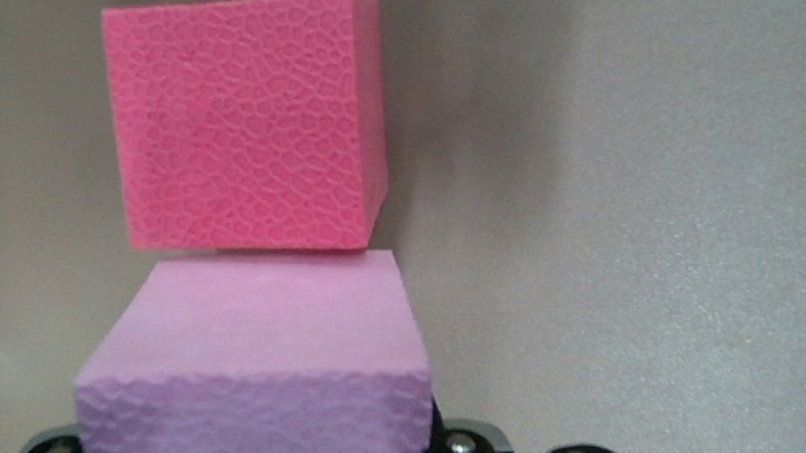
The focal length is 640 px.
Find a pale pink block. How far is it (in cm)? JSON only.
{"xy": [257, 402], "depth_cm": 10.5}
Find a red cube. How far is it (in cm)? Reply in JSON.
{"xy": [246, 121], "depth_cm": 14.9}
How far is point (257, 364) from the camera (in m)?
0.108
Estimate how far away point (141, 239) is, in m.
0.158
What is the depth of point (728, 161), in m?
0.174
